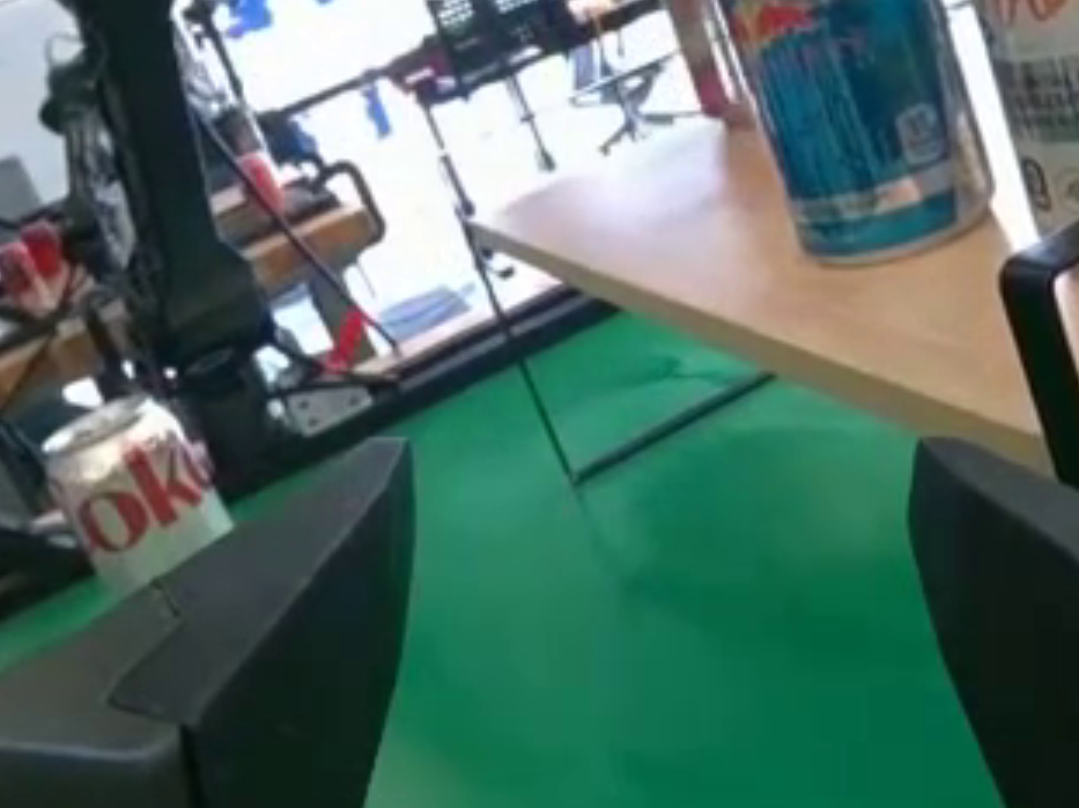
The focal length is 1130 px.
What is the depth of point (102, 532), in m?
0.568
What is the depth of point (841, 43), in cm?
26.6
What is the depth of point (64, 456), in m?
0.569
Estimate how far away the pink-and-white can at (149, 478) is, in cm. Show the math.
Actual size ≈ 7.2 cm
Endpoints: (73, 526), (200, 447)
Size in the image = √((200 − 73)² + (526 − 447)²) = 150 px
Depth = focal length × actual size ÷ size in the image = 1130 × 7.2 ÷ 150 = 54.2 cm
